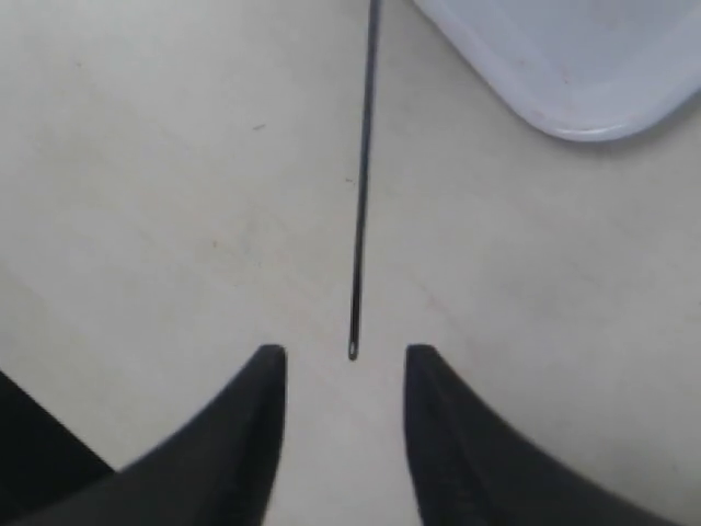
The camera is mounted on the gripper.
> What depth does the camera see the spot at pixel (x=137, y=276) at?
22.7 cm.
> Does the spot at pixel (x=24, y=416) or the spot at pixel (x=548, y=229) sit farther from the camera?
The spot at pixel (x=24, y=416), by depth.
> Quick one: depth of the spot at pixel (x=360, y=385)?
Roughly 21.1 cm.
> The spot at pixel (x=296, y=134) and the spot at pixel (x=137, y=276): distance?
I'd say 9.2 cm.
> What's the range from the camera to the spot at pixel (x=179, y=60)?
The camera is 20.8 cm from the spot at pixel (x=179, y=60).
